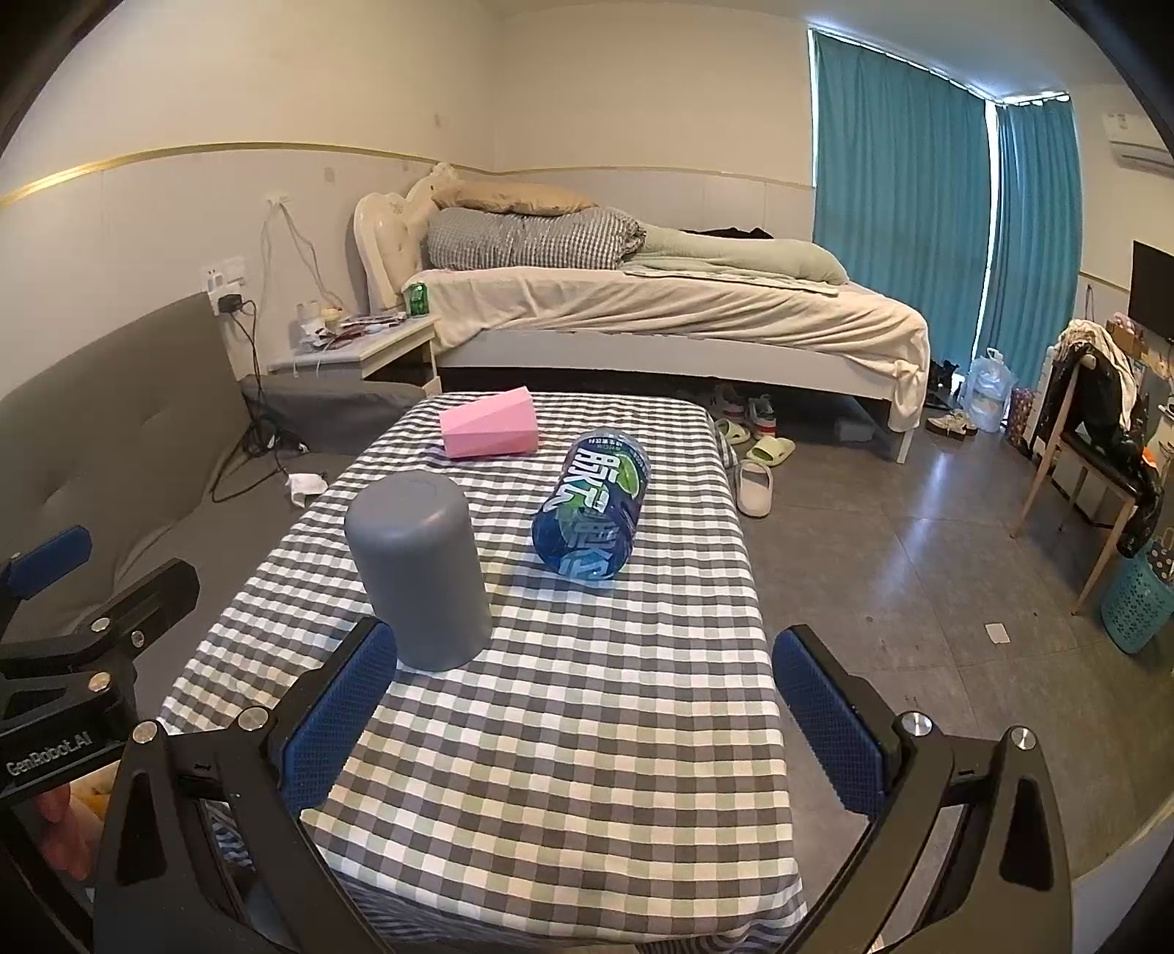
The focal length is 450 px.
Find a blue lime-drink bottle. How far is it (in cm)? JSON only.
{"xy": [585, 528], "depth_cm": 28.9}
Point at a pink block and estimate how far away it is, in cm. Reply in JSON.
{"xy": [491, 425], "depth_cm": 44.0}
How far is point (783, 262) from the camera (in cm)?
167.3
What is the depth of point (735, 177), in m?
2.23
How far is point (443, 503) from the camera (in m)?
0.22
